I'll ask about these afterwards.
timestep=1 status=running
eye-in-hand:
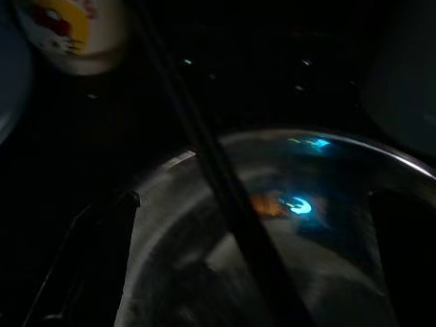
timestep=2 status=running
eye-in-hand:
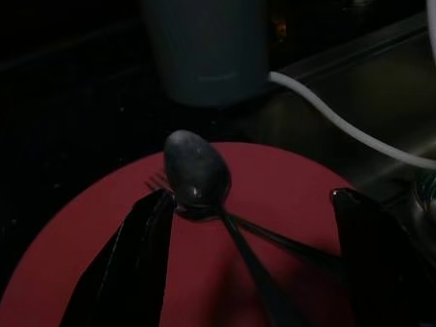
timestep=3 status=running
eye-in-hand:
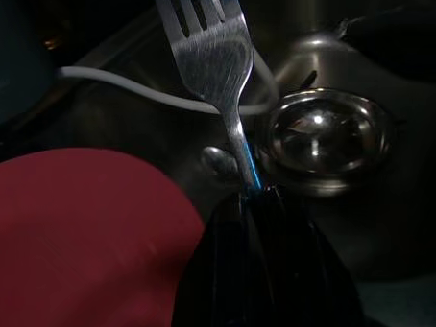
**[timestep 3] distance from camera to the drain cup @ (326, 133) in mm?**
487

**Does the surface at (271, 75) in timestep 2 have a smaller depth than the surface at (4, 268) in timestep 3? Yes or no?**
No.

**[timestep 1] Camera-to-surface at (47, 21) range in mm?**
258

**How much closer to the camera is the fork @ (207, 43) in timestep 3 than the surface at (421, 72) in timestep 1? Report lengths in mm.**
125

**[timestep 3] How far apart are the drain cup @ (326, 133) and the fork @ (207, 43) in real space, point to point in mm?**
397

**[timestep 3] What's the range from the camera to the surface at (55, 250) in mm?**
208

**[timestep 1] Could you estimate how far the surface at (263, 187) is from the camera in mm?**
190

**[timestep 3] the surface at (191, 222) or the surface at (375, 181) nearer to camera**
surface at (191, 222)

